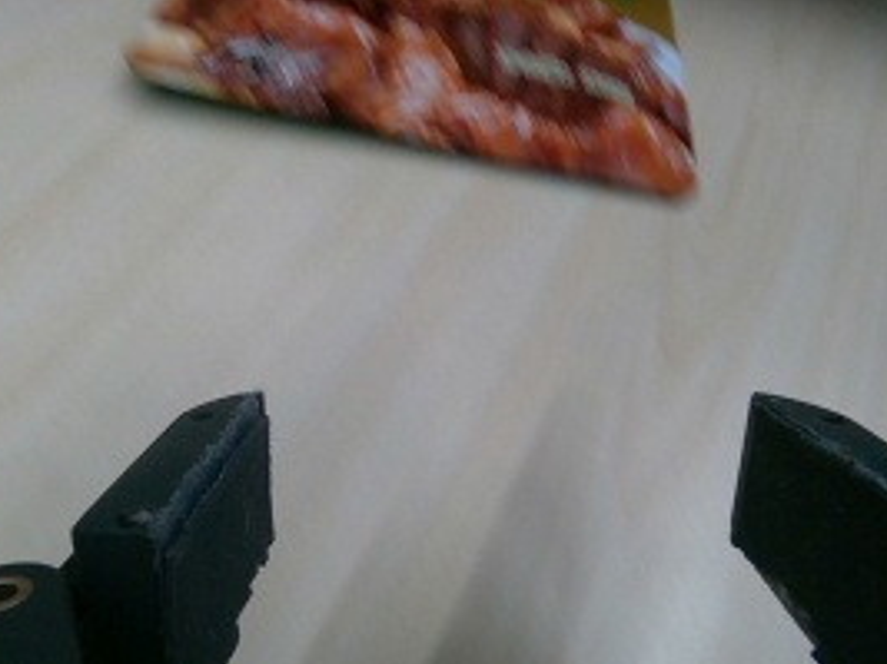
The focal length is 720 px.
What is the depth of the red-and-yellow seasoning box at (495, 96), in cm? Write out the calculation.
True size ~ 14.0 cm
Opposite edges: (210, 96), (682, 96)
Size in the image = 682 - 210 = 472 px
Depth = focal length * true size / size in the image = 720 * 14.0 / 472 = 21.4 cm
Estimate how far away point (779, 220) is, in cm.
21.0
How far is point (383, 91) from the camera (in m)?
0.20
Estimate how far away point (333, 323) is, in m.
0.17
